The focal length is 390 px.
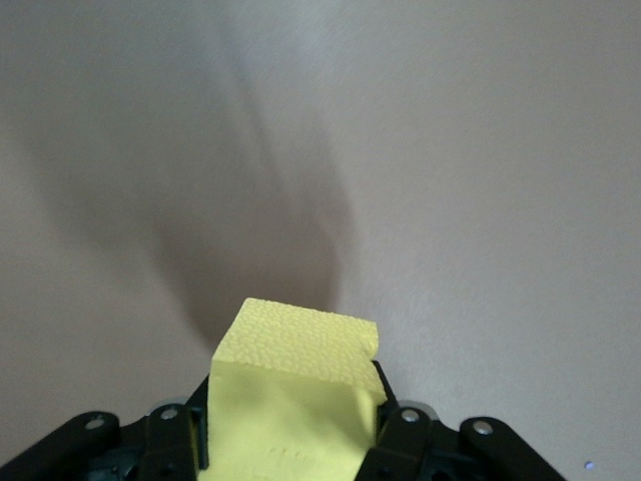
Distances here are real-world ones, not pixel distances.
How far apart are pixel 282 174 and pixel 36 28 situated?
0.425 ft

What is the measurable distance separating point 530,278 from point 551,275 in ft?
0.039

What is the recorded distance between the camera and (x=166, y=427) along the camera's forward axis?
10.8cm

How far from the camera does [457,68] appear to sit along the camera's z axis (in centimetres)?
18.9

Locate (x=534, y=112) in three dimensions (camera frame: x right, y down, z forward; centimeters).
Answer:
(10.7, -6.7, 19.5)

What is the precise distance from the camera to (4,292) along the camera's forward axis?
0.200 m

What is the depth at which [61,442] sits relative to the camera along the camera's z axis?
9.9cm

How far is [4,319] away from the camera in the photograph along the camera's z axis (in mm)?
202

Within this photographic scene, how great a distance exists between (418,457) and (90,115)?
0.652 feet

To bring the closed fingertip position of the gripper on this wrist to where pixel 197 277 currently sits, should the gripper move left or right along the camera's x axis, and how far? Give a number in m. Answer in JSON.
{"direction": "left", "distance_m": 0.055}

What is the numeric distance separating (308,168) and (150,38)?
0.312 ft

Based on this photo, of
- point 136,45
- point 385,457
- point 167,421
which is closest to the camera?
point 385,457

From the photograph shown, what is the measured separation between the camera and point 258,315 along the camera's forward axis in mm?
153

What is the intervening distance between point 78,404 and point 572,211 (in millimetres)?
290

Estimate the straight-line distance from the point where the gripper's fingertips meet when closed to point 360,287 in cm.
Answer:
6.6

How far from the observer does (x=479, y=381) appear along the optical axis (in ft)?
0.732

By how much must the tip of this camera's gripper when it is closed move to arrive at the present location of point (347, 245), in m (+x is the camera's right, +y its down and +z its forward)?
(0.023, -0.062, 0.039)

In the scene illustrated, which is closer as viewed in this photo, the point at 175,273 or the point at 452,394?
the point at 175,273

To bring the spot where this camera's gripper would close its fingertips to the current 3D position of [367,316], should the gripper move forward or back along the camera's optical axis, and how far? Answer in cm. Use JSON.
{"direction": "forward", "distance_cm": 4.8}

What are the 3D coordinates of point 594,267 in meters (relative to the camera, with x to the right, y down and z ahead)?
(0.150, 0.012, 0.213)

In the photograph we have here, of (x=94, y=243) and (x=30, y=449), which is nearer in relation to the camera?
(x=30, y=449)

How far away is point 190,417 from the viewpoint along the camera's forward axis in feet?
0.385

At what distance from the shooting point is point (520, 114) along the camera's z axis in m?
0.195

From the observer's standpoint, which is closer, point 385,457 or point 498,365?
point 385,457

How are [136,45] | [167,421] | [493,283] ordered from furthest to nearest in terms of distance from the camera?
[493,283] → [136,45] → [167,421]

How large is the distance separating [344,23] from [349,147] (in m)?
0.058

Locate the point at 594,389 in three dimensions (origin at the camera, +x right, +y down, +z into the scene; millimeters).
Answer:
(160, 86, 228)
